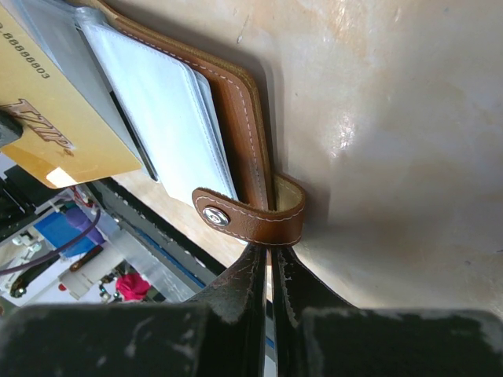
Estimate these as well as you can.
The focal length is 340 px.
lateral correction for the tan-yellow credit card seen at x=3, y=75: Left
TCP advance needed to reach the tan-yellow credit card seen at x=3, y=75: 3 cm
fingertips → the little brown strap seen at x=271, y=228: 4 cm
